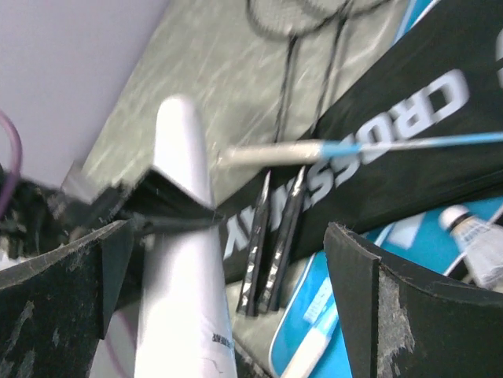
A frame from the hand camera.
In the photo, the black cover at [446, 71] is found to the right of the gripper.
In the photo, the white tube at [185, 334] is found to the left of the gripper.
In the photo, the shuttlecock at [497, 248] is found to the right of the gripper.
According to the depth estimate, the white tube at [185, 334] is 214 millimeters from the camera.
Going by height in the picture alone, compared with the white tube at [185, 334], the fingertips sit higher.
